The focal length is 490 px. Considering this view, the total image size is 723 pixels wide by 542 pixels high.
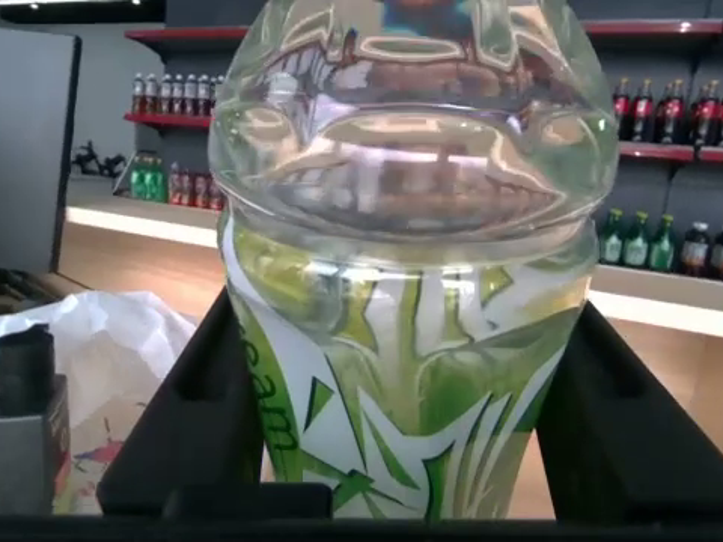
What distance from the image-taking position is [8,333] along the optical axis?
0.327m

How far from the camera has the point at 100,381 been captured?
398 millimetres

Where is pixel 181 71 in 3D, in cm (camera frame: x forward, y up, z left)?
(220.1, 89.7, 80.9)

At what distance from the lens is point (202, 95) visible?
2.084 metres

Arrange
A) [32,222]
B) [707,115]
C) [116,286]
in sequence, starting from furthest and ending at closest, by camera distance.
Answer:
[707,115]
[116,286]
[32,222]

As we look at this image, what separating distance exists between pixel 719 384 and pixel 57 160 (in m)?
0.718

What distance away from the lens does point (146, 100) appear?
2.174 metres

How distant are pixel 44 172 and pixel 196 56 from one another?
1.799 metres

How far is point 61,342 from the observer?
356mm

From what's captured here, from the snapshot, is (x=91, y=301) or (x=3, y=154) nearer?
(x=91, y=301)

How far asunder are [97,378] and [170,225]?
198 millimetres

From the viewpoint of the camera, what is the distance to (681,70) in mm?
1648

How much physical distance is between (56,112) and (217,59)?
5.564 feet

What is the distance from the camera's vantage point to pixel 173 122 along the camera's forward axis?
85.00 inches

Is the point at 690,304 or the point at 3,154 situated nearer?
the point at 690,304

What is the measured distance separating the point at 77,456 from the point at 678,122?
1.854 m

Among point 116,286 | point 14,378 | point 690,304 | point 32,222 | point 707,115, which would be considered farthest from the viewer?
point 707,115

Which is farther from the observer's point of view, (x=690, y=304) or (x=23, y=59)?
(x=23, y=59)

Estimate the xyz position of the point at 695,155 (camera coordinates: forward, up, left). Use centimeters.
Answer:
(156.0, 36.5, -105.7)

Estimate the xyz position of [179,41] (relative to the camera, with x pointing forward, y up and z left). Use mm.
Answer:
(2069, 972, 768)

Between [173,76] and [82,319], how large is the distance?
2.115m

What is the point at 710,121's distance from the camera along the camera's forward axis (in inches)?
60.99

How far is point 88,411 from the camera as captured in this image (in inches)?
15.69
